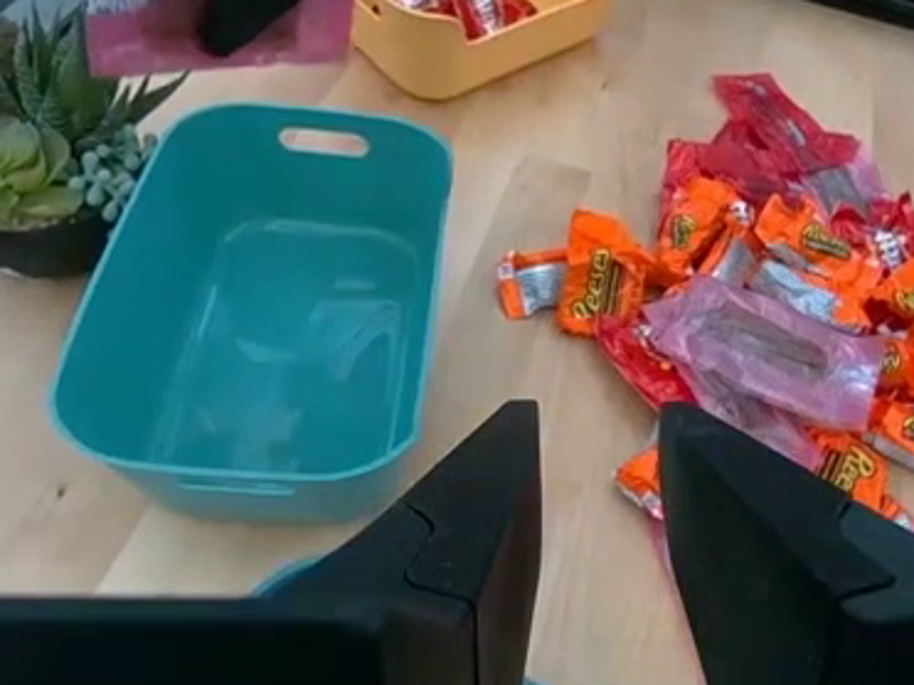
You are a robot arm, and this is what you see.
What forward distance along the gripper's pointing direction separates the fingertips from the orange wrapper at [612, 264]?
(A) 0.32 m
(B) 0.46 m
(A) 0.32 m
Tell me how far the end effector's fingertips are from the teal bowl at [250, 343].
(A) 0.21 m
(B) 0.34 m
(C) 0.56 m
(B) 0.34 m
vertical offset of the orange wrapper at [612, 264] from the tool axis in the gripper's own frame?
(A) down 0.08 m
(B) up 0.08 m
(A) down 0.08 m
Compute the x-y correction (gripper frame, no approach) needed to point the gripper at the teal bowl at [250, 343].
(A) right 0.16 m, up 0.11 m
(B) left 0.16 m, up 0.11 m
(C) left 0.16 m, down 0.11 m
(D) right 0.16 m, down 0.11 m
(C) left 0.16 m, down 0.11 m
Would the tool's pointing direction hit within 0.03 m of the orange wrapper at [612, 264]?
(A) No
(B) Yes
(A) No
